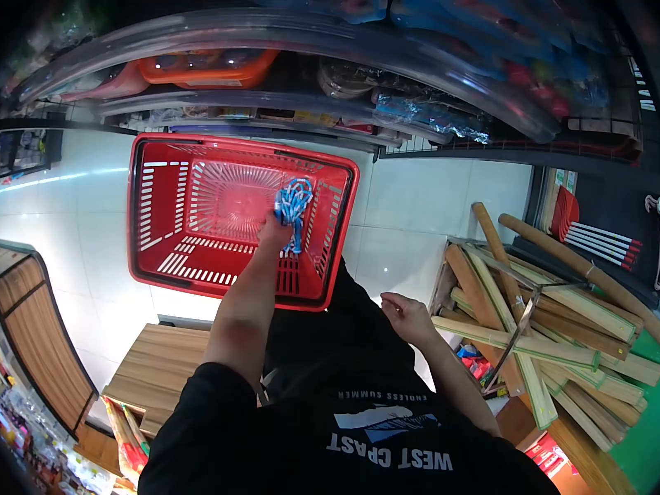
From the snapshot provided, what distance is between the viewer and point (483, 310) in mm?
1028

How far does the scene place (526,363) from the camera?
2.570 ft

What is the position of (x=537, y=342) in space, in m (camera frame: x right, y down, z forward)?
(0.946, 0.434, 0.809)

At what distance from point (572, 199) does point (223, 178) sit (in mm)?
1935

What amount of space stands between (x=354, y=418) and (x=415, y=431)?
7.2 cm

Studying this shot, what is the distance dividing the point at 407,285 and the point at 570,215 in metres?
1.207

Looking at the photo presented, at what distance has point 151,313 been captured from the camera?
1.159 meters

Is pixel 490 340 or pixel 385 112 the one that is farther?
pixel 490 340

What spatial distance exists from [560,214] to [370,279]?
131.0 centimetres

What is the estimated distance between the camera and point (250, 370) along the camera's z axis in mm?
270

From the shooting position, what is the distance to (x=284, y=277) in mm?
602

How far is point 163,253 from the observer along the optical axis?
1.708 feet

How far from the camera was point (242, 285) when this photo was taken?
40.3 cm

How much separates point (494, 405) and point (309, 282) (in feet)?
6.398

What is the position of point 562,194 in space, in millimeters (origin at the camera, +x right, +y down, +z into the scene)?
(1455, -348, 1061)

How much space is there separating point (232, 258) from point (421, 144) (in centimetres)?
62.2

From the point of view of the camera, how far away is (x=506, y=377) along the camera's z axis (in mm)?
830

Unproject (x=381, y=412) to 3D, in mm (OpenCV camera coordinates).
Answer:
(57, 192, 244)

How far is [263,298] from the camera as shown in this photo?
1.319ft
